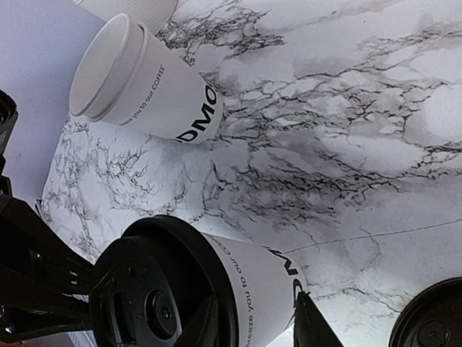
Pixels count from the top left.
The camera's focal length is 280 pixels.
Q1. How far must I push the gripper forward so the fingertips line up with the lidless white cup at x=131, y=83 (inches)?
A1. 4.7 in

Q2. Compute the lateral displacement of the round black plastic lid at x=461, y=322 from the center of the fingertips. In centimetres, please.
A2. Right 11.6 cm

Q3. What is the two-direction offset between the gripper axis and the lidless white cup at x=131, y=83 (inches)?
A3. Left 3.3 in, up 2.5 in

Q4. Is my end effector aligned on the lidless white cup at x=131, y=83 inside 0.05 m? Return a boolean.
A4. False

